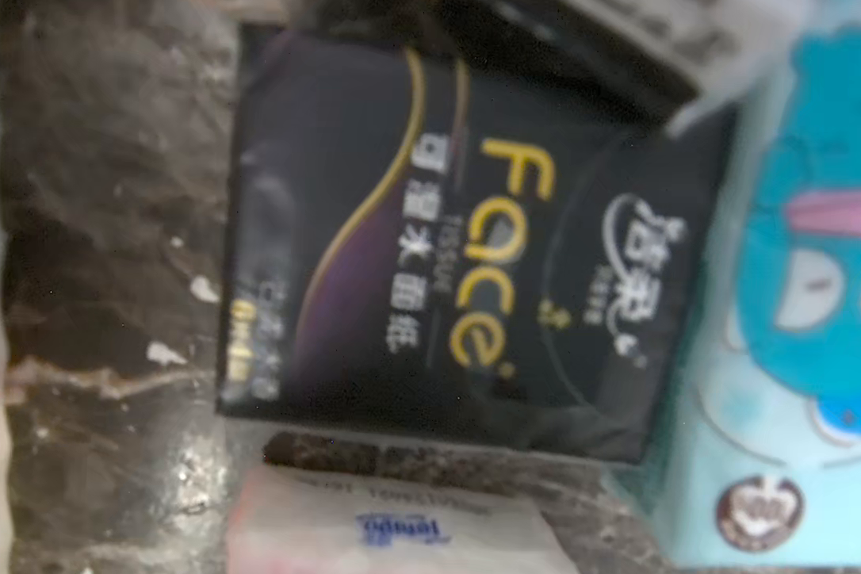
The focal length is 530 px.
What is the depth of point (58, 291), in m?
0.090
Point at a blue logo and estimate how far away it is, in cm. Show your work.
Pixel: (380, 525)
Edge pixels: (361, 529), (439, 529)
Apparent size = 439 - 361 = 78 px
True size ≈ 1.2 cm
Distance from the camera = focal length * true size / apparent size = 530 * 1.2 / 78 = 8.2 cm
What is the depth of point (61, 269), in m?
0.089
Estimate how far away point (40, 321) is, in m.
0.092
